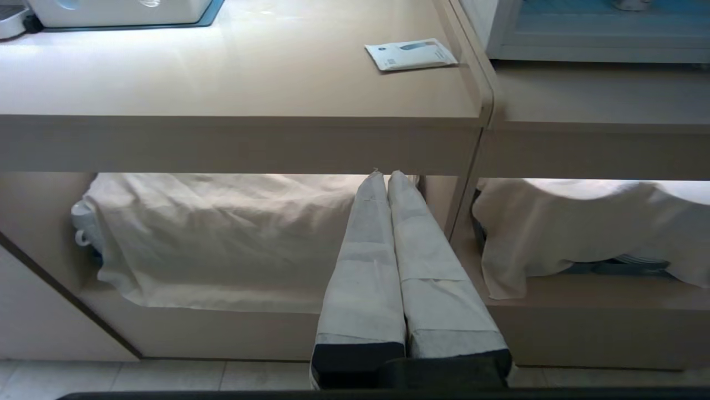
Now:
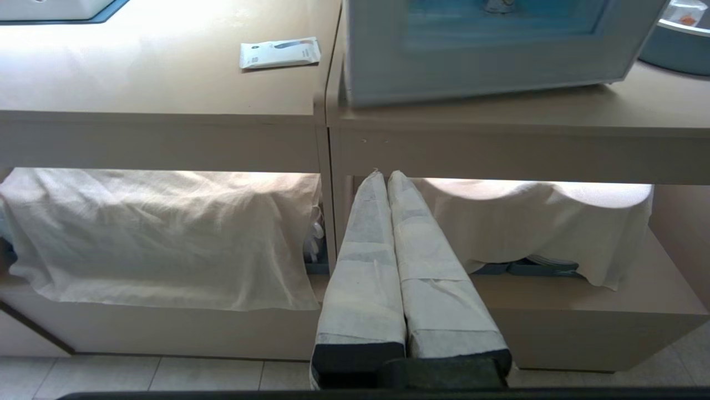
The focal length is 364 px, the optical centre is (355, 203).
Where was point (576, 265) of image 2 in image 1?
[666, 264]
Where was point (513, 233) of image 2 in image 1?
[610, 233]
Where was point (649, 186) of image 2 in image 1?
out of view
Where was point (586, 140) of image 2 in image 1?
out of view
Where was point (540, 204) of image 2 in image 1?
[642, 203]
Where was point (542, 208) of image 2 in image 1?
[644, 207]
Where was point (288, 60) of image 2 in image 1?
[425, 61]
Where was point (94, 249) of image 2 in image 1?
[180, 254]
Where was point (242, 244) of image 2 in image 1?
[336, 247]
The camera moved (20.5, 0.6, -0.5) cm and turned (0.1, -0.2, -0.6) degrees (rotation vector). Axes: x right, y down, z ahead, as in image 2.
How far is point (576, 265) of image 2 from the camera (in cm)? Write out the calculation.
Match in image 1: (666, 264)
Lens distortion: small
Corrected for the turn = (666, 264) rotated by (-0.1, 0.2, 0.6) degrees = (668, 268)
Shift in x = 668 − 576 = 92 px
Pixels from centre = 668 − 355 = 313 px
Depth = (focal length × move right − pixels from centre × move ahead) / shift = (364 × 20.5 − 313 × (-0.5)) / 92 = (7462 − (-156.5)) / 92 = 7618.5 / 92 = 82.8 cm
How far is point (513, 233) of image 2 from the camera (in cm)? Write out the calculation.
Match in image 1: (610, 233)
Lens distortion: small
Corrected for the turn = (610, 233) rotated by (-0.1, 0.2, 0.6) degrees = (612, 236)
Shift in x = 612 − 513 = 99 px
Pixels from centre = 612 − 355 = 257 px
Depth = (focal length × move right − pixels from centre × move ahead) / shift = (364 × 20.5 − 257 × (-0.5)) / 99 = (7462 − (-128.5)) / 99 = 7590.5 / 99 = 76.7 cm
